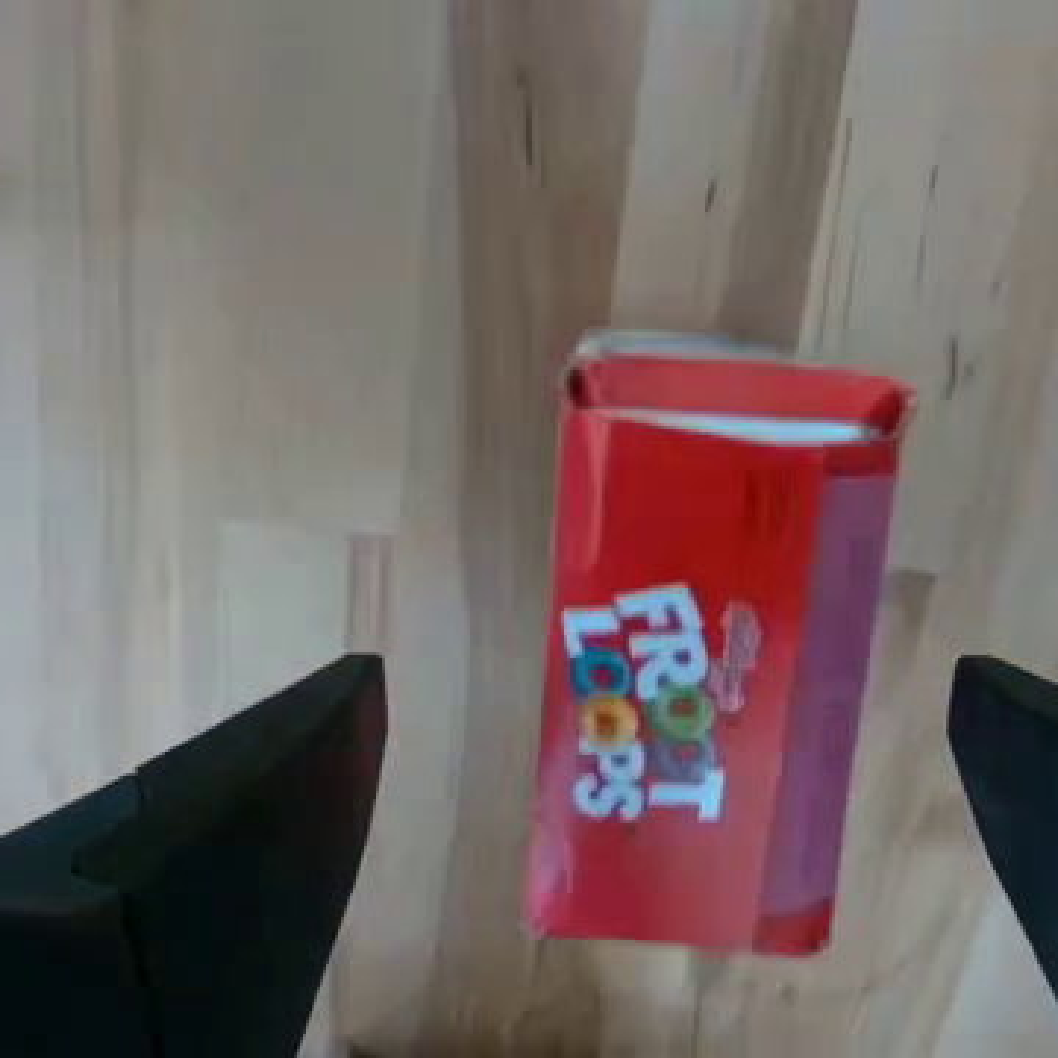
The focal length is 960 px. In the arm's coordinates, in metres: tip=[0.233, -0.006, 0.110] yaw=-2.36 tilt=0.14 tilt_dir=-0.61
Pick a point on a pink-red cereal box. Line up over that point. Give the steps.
Pink-red cereal box: at (709, 692)
Going straight down, the gripper lands at: (681, 702)
Gap right in the image ≈ 0.003 m
Gap up in the image ≈ 0.003 m
Image right, in the arm's axes = (cos(yaw), sin(yaw)) = (cos(-2.36), sin(-2.36)) = (-0.710, -0.704)
Image up, in the arm's axes = (-sin(yaw), cos(yaw)) = (0.704, -0.710)
Move = gap right · image right + gap up · image up = 0.003 · (-0.710, -0.704) + 0.003 · (0.704, -0.710) = (0.000, -0.004) m
New position = tip + move = (0.233, -0.006) + (0.000, -0.004) = (0.233, -0.010) m
Length of the move = √(0.000² + (-0.004)²) = 0.004 m
Lined up already (within 0.02 m)? 0.004 < 0.02, so yes
